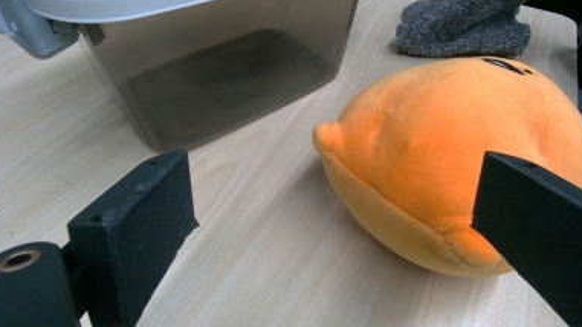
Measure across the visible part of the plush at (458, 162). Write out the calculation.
True size ≈ 12.4 cm
Edges: (369, 232), (557, 87)
Apparent size = √((557 − 369)² + (232 − 87)²) = 237 px
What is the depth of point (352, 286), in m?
0.194
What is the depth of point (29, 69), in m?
0.319
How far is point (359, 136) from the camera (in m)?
0.174
